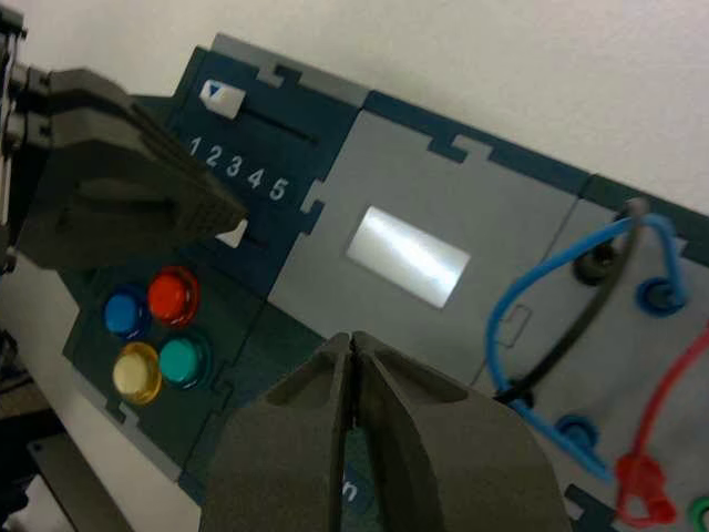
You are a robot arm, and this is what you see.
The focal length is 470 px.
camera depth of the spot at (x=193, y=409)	23 centimeters.
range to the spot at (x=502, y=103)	28 centimeters.
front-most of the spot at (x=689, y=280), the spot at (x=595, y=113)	The spot at (x=689, y=280).
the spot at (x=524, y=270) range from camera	18 centimeters.
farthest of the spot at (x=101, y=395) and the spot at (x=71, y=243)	The spot at (x=101, y=395).
